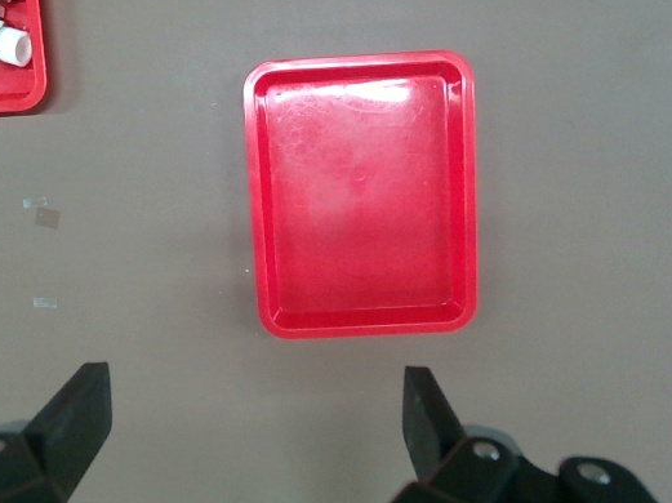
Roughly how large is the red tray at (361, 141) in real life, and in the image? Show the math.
Physical size ≈ 33.0 cm
Opposite edges: (356, 56), (372, 334)
Size in pixels = sqrt((372 - 356)^2 + (334 - 56)^2) = 278 px
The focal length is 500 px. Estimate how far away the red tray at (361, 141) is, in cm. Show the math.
Distance = focal length * physical size / size in pixels = 500 * 33.0 / 278 = 59.4 cm
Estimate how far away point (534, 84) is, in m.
0.592
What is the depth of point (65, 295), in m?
0.643
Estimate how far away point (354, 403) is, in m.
0.648
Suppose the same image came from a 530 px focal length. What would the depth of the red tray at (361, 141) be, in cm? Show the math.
Distance = focal length * physical size / size in pixels = 530 * 33.0 / 278 = 62.9 cm
